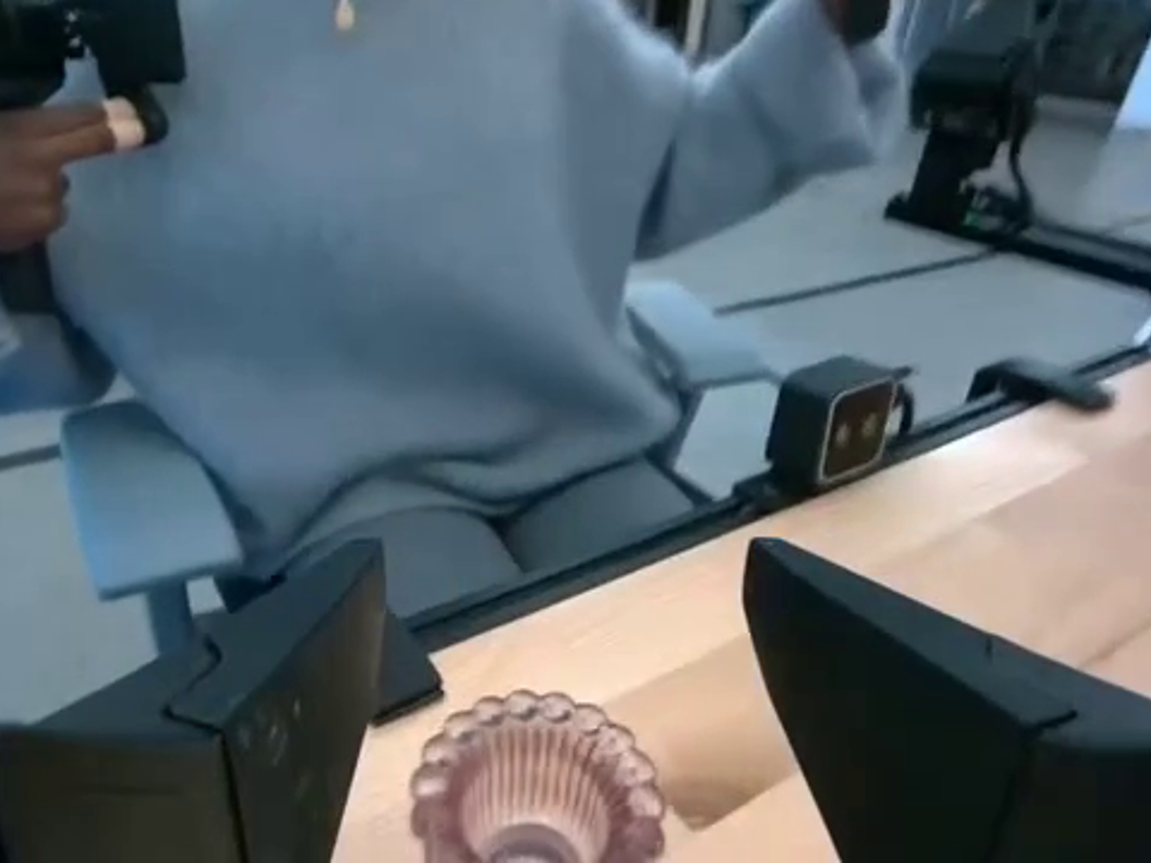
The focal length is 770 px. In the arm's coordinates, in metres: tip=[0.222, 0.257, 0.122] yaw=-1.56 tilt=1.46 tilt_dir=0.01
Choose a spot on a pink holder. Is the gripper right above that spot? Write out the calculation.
Pink holder: at (531, 780)
Where the gripper would land: (546, 734)
Gap right in the image ≈ -0.002 m
Gap up in the image ≈ -0.005 m
Image right, in the arm's axes = (cos(yaw), sin(yaw)) = (cos(-1.56), sin(-1.56)) = (0.011, -1.000)
Image up, in the arm's axes = (-sin(yaw), cos(yaw)) = (1.000, 0.011)
Move = gap right × image right + gap up × image up = -0.002 × (0.011, -1.000) + (-0.005) × (1.000, 0.011) = (-0.005, 0.002) m
Target = tip + move = (0.222, 0.257) + (-0.005, 0.002) = (0.217, 0.259) m
Distance to move = √((-0.005)² + 0.002²) = 0.005 m
Lined up (within 0.02 m)? 0.005 < 0.02, so yes
